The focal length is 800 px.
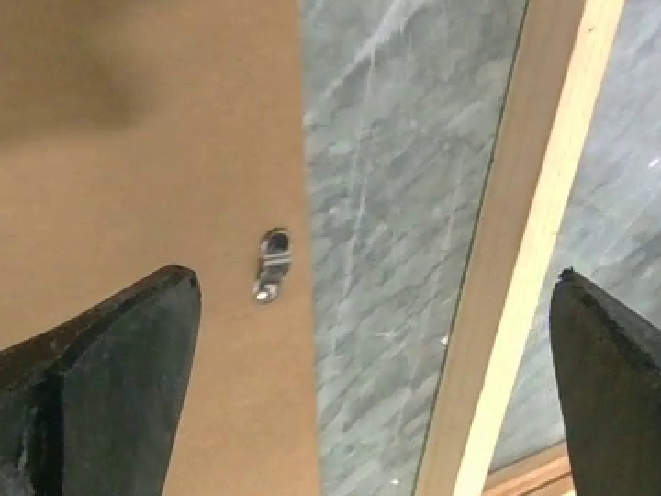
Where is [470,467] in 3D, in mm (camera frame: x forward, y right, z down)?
(291, 52, 79)

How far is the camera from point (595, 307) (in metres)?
0.115

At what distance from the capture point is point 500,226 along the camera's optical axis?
0.240 metres

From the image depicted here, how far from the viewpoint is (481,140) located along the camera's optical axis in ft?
0.751

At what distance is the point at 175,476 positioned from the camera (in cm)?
24.6

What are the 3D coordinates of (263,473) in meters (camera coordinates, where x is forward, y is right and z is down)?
(0.266, -0.021, 0.072)

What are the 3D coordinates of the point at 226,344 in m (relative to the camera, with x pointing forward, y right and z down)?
(0.226, -0.028, 0.026)

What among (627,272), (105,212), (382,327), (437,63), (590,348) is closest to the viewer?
(590,348)

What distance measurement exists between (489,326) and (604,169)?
0.069 m

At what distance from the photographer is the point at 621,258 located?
300 mm

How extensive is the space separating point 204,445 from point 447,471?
0.097 m

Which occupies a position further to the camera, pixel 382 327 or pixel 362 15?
pixel 382 327

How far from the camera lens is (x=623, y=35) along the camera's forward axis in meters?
0.232

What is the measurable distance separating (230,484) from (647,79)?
0.188m

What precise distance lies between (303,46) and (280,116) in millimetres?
18

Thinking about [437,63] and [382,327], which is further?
[382,327]

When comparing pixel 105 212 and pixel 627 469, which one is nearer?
pixel 627 469

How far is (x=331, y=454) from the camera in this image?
278 millimetres

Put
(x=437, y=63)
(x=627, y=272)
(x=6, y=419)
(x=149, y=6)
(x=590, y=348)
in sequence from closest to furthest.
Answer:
(x=6, y=419), (x=590, y=348), (x=149, y=6), (x=437, y=63), (x=627, y=272)

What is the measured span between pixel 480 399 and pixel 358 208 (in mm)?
89

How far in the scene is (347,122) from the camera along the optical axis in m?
0.203

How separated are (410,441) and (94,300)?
146 mm

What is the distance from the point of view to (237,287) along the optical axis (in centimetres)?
21.6
